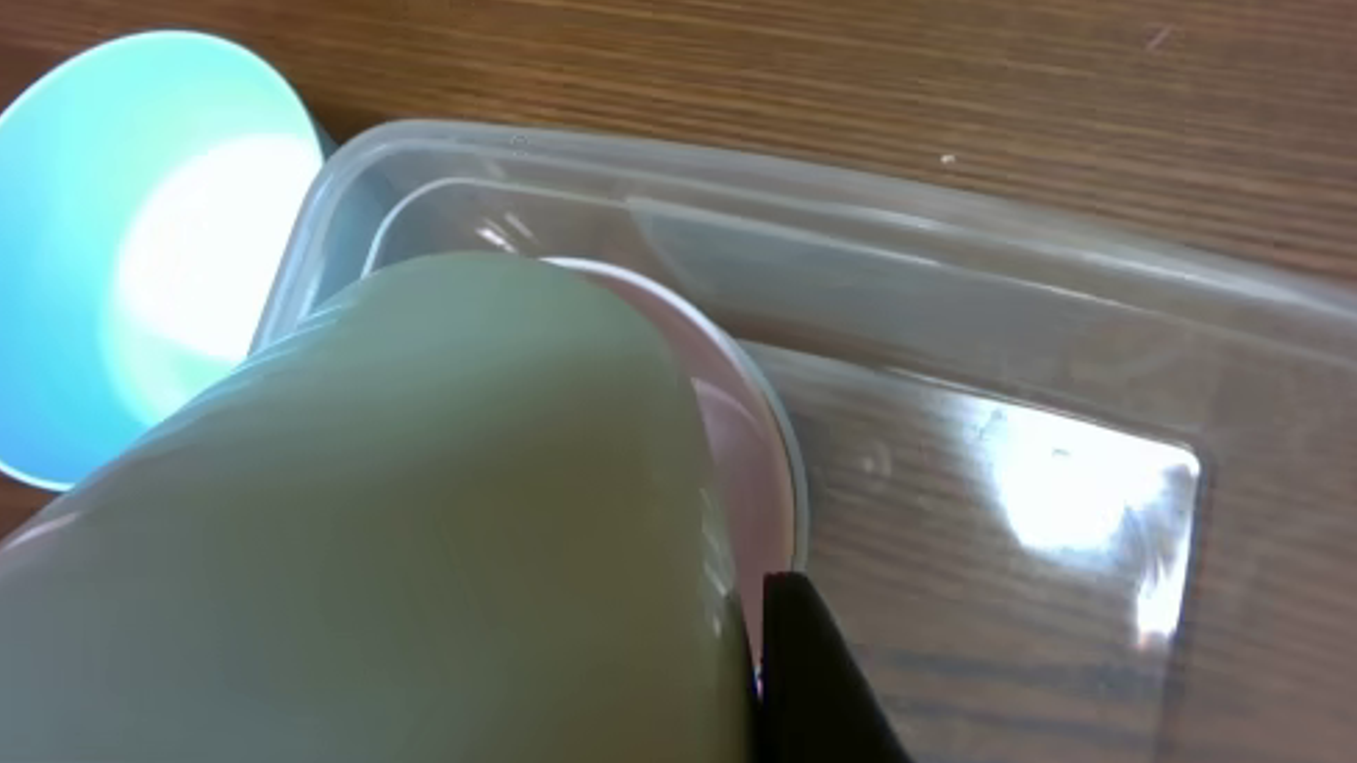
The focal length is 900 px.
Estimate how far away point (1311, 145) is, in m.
0.219
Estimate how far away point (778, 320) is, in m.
0.226
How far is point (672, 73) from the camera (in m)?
0.259
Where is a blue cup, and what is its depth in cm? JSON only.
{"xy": [140, 170], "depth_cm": 27.0}
